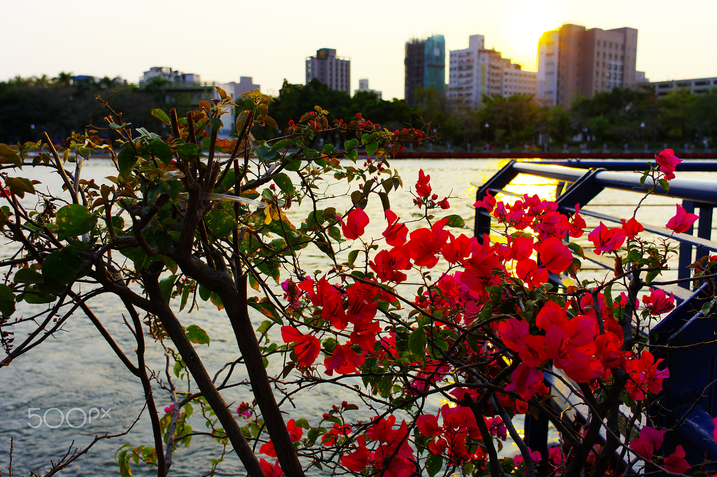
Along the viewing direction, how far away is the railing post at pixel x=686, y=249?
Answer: 4.41 m
